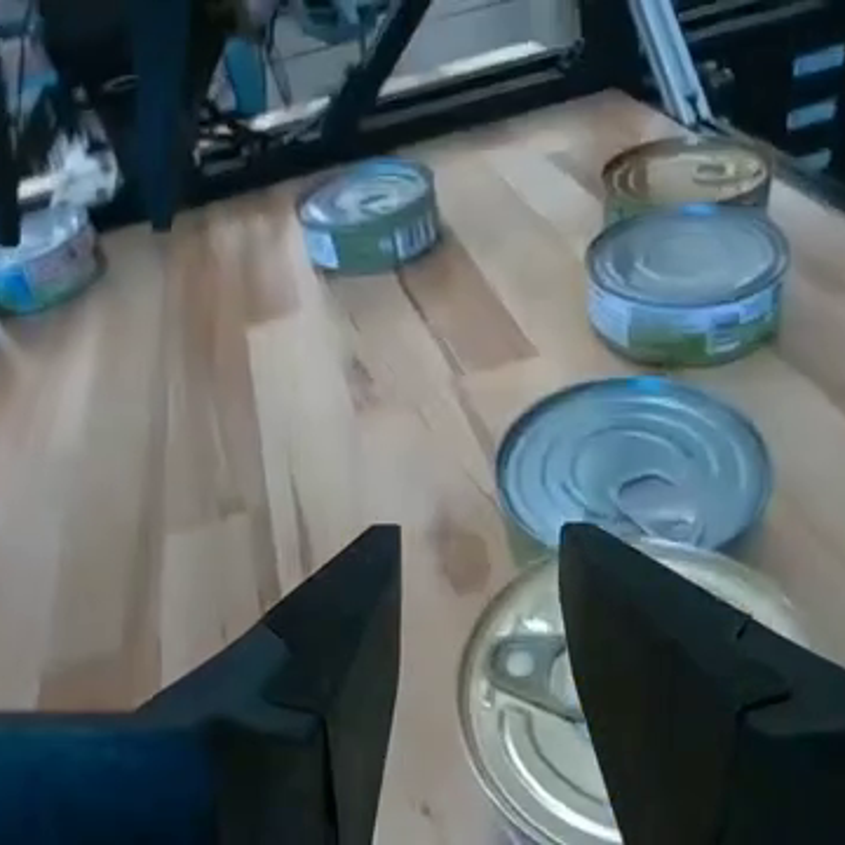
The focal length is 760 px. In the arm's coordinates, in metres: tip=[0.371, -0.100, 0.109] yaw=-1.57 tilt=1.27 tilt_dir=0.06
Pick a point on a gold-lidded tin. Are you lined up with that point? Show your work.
Gold-lidded tin: pixel (515, 724)
Spot straight below the gripper: (547, 821)
Gap right in the image ≈ -0.005 m
Gap up in the image ≈ 0.024 m
Image right, in the arm's axes = (cos(yaw), sin(yaw)) = (cos(-1.57), sin(-1.57)) = (0.001, -1.000)
Image up, in the arm's axes = (-sin(yaw), cos(yaw)) = (1.000, 0.001)
Move = gap right · image right + gap up · image up = -0.005 · (0.001, -1.000) + 0.024 · (1.000, 0.001) = (0.024, 0.005) m
Goal = tip + move = (0.371, -0.100) + (0.024, 0.005) = (0.395, -0.095) m
Distance to move = √(0.024² + 0.005²) = 0.025 m
Lined up (within 0.02 m)? 0.025 ≥ 0.02, so no
